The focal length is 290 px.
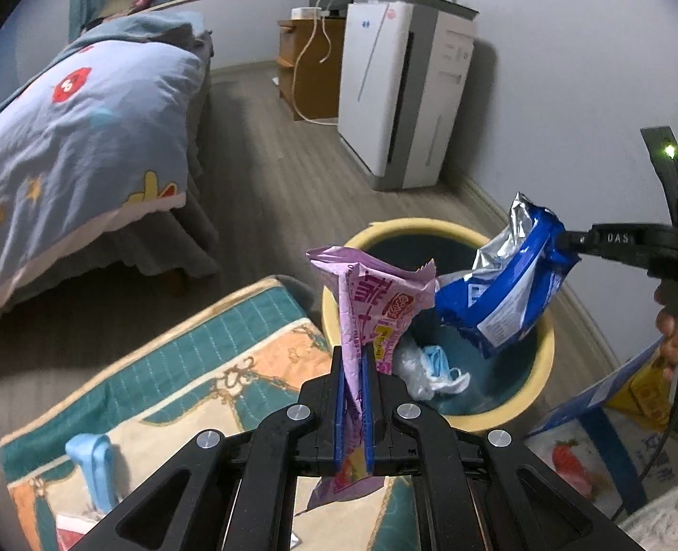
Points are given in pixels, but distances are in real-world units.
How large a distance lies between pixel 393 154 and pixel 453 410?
26.49 inches

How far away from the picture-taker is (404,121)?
69.8cm

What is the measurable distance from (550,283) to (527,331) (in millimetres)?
52

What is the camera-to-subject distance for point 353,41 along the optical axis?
70.6cm

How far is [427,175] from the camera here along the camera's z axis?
0.87 metres

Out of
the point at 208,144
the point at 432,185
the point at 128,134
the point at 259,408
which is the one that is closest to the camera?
the point at 259,408

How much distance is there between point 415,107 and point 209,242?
611 millimetres

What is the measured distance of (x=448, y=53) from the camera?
1.815 ft

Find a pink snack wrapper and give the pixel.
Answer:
(373, 297)

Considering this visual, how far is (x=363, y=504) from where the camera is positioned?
0.18m

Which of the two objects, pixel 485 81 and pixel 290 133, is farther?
pixel 290 133

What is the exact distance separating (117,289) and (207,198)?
1.271ft

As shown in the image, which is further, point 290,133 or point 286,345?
point 290,133

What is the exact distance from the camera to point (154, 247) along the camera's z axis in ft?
1.45

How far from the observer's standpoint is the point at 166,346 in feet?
0.86

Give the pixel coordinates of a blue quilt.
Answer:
[70, 135]

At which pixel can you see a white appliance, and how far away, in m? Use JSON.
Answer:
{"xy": [401, 93], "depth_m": 0.632}

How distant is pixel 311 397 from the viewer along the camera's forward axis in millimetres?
85

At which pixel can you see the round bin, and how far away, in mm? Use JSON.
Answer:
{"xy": [547, 349], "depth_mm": 249}

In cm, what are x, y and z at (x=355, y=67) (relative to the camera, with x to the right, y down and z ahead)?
(4.1, -65.2, 74.6)

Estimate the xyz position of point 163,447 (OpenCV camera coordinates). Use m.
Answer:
(-0.166, 0.156, 0.201)
